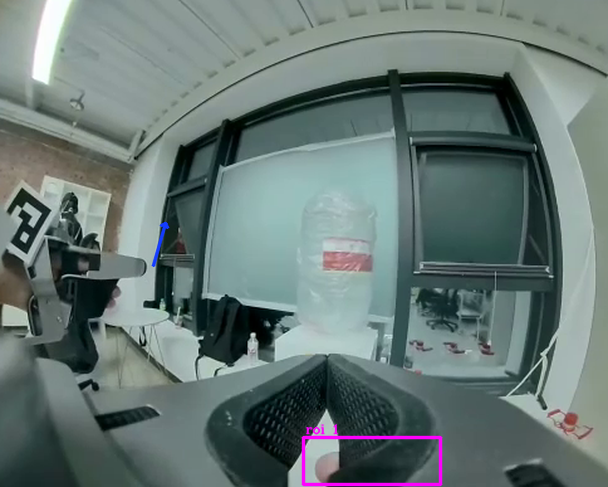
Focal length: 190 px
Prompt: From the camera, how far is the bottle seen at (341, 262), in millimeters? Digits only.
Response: 536

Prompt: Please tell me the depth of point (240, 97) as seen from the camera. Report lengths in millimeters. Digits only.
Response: 1574

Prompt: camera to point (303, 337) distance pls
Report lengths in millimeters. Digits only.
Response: 541

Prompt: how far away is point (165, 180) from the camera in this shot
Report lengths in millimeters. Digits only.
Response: 2164

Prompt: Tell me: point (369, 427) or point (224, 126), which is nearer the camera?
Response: point (369, 427)

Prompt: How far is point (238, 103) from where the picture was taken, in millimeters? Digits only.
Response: 1650

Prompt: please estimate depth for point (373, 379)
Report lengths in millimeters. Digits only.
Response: 70

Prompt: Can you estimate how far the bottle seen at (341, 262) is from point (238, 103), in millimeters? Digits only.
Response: 1974

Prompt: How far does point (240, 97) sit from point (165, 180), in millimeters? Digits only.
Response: 1418

